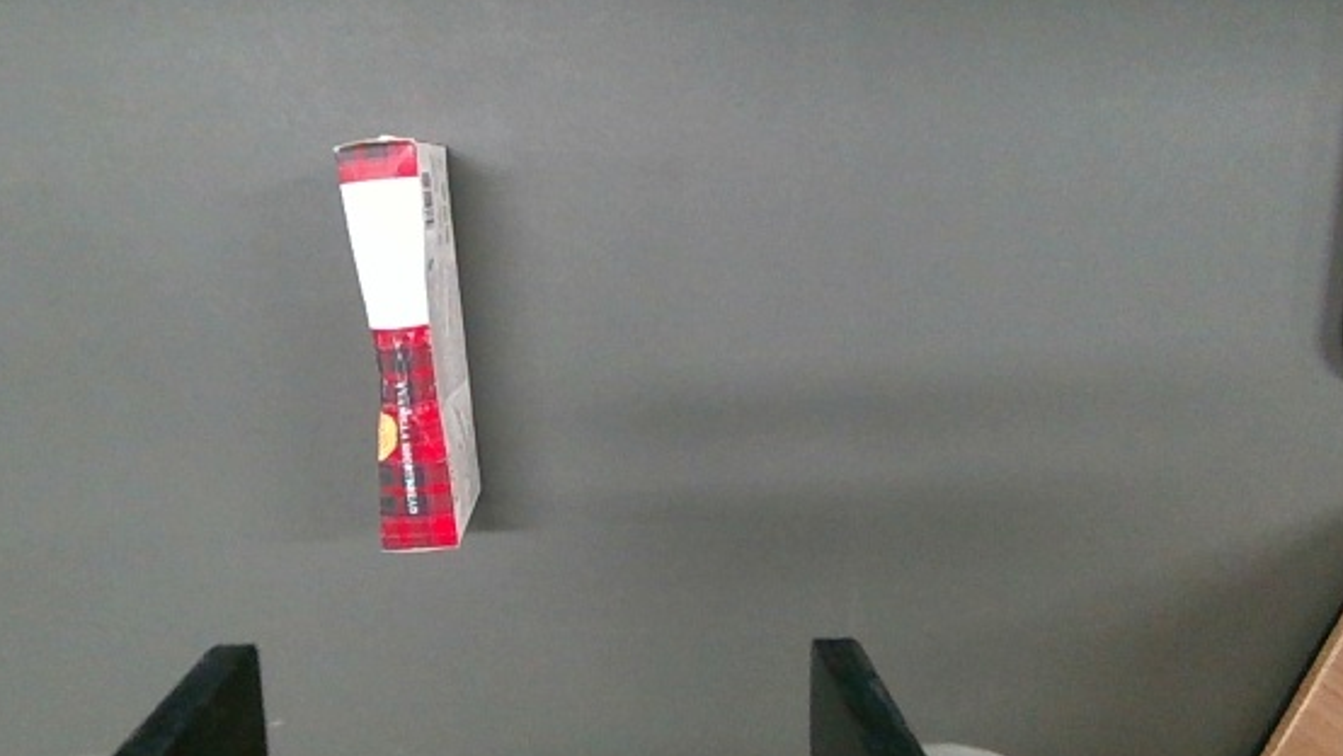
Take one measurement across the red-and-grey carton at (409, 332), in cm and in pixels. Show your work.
Physical size: about 21.0 cm
Edges: (388, 136), (434, 548)
Size in the image = sqrt((434 - 388)^2 + (548 - 136)^2) = 415 px
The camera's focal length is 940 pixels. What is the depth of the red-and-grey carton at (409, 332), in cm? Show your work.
Depth = focal length * physical size / size in the image = 940 * 21.0 / 415 = 47.6 cm
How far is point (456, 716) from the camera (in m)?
0.596
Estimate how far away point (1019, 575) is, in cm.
57.6
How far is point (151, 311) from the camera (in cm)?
54.4
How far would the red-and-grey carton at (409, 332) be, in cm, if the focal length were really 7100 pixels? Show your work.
Depth = focal length * physical size / size in the image = 7100 * 21.0 / 415 = 359.3 cm
